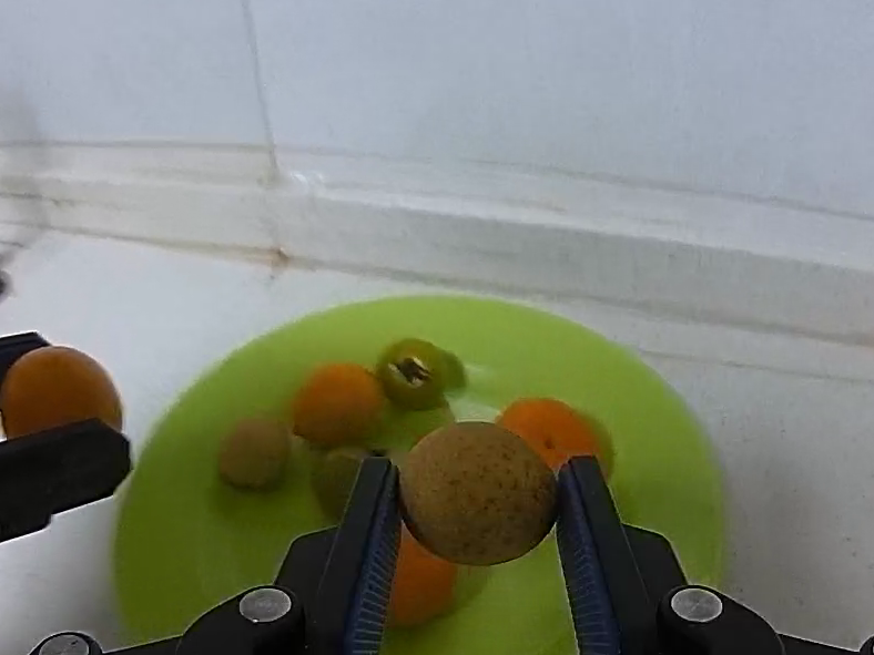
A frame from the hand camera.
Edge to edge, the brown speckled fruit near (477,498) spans 2.5 centimetres.
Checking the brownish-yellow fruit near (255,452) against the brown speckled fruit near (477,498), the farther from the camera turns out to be the brownish-yellow fruit.
